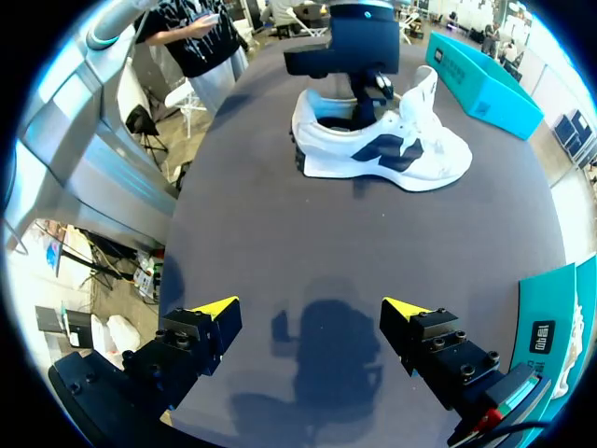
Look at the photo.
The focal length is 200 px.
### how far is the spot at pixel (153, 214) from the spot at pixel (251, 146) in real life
18.3 inches

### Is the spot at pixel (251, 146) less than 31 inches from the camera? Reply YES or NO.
YES

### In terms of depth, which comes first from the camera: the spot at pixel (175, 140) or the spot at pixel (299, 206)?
the spot at pixel (299, 206)

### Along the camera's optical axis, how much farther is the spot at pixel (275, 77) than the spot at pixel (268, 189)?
4.9 inches

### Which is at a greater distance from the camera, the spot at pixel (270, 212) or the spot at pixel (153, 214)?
the spot at pixel (153, 214)

